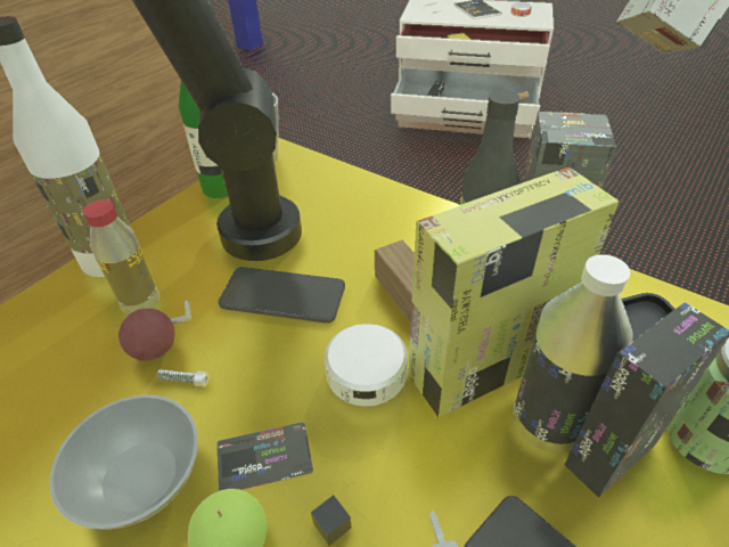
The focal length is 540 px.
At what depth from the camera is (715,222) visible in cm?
205.1

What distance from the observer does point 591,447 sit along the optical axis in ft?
1.482

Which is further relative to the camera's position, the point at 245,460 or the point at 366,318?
the point at 366,318

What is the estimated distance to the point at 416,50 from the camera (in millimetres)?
2221

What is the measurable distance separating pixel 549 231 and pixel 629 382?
124 mm

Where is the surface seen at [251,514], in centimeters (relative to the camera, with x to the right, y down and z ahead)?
(-8.9, 18.8, 42.4)

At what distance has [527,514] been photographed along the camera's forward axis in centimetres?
45.8

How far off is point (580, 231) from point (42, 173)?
1.807ft

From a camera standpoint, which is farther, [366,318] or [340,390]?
[366,318]

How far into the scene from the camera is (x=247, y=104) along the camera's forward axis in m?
0.568

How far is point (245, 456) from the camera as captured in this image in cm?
51.1

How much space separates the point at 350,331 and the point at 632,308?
332 millimetres

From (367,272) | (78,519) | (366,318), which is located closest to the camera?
(78,519)

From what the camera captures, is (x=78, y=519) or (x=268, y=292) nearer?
(x=78, y=519)

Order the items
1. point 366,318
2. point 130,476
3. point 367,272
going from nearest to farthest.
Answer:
point 130,476 < point 366,318 < point 367,272

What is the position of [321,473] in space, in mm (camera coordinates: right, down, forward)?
(-39, 183, 498)

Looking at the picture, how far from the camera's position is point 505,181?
22.29 inches

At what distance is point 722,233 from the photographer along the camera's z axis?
2007mm

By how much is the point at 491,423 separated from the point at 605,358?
158mm

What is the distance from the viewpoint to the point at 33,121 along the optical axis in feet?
1.830

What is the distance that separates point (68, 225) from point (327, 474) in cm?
42.0

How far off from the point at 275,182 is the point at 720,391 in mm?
510

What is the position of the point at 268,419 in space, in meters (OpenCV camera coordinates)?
(-0.096, 0.146, 0.539)
